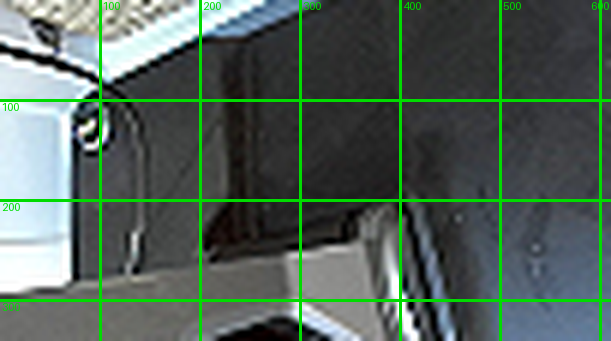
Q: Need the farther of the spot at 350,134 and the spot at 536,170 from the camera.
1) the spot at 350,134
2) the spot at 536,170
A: 1
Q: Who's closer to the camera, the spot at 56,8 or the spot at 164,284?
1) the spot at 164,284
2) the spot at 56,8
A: 1
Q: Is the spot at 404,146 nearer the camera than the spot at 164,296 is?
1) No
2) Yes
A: 1
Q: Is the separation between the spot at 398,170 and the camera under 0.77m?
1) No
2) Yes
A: 2
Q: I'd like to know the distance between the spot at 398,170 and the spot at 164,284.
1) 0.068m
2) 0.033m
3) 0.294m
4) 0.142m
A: 3
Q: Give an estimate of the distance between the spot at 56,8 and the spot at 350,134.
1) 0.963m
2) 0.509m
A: 2
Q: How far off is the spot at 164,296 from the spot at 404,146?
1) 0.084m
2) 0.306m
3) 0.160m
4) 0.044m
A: 2
